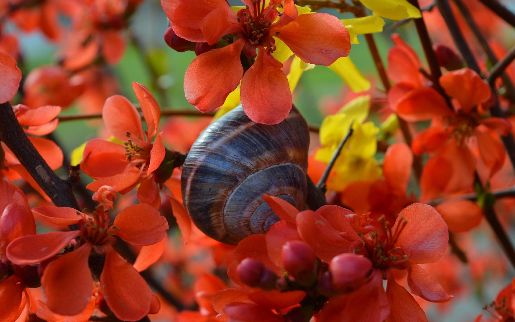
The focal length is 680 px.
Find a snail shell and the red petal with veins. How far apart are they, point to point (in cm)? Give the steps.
Snail shell: pixel (244, 174), depth ≈ 15.0 cm
Red petal with veins: pixel (266, 90), depth ≈ 14.8 cm
Difference across the image ≈ 1.9 cm
Depth difference = 15.0 - 14.8 = 0.2 cm
Straight-line distance = sqrt(difference across the image^2 + depth difference^2) = sqrt(1.9^2 + 0.2^2) = 1.9 cm
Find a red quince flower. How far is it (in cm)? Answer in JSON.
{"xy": [96, 242], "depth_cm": 14.8}
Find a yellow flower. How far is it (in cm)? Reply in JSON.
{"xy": [354, 149], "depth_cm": 19.7}
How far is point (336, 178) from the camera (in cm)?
19.7
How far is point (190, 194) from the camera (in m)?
0.15
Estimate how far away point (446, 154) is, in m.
0.20
